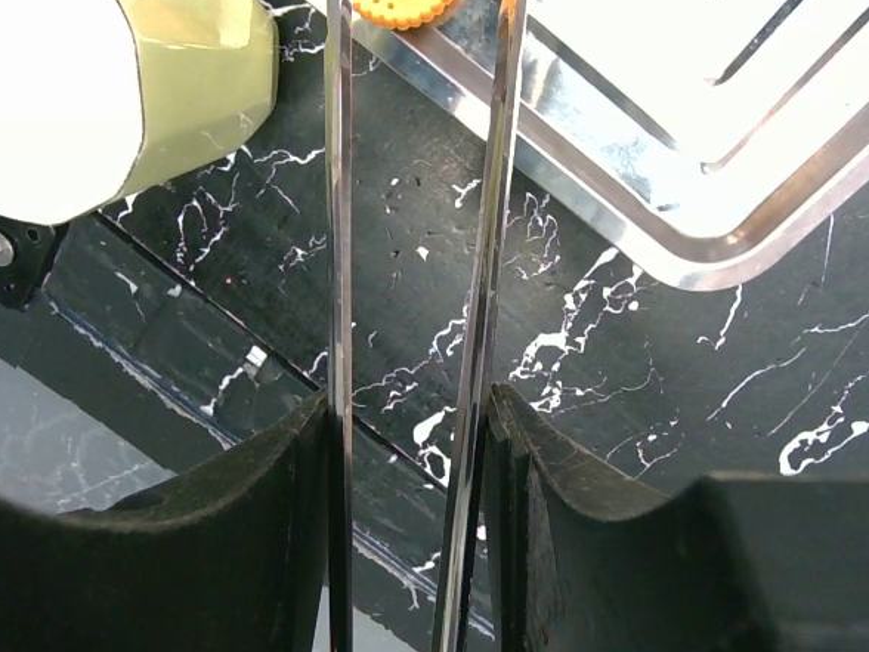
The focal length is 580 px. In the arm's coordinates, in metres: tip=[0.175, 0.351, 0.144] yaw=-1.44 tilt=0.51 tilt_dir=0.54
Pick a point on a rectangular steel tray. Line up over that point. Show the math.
Rectangular steel tray: at (707, 108)
Spot straight below the gripper: (480, 253)
Offset right in the picture ≈ 0.085 m
Offset up in the picture ≈ 0.064 m
Picture right, in the arm's axes = (cos(yaw), sin(yaw)) = (cos(-1.44), sin(-1.44)) = (0.130, -0.991)
Picture up, in the arm's axes = (-sin(yaw), cos(yaw)) = (0.991, 0.130)
Move = offset right × picture right + offset up × picture up = 0.085 × (0.130, -0.991) + 0.064 × (0.991, 0.130) = (0.074, -0.076) m
New position = tip + move = (0.175, 0.351) + (0.074, -0.076) = (0.249, 0.275) m
Distance to move = √(0.074² + (-0.076)²) = 0.106 m
Lined up before moving (within 0.02 m)? 0.106 ≥ 0.02, so no
